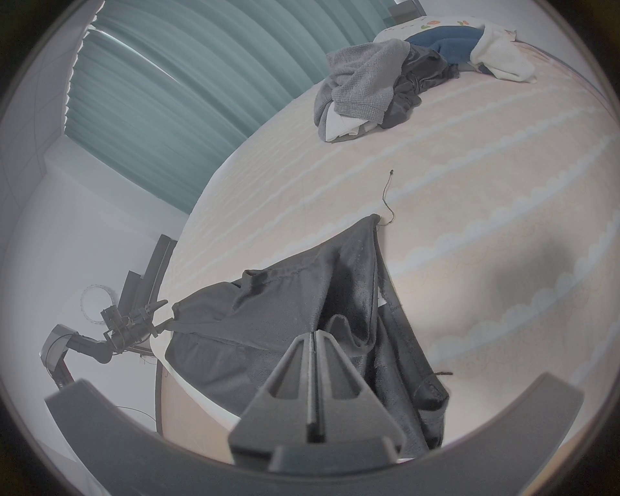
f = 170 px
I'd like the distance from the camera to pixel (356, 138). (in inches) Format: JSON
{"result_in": 10.1}
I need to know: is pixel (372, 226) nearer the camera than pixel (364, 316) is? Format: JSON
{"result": false}
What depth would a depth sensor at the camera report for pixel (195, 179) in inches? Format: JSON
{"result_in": 66.6}
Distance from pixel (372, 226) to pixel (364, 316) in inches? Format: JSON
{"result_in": 3.1}
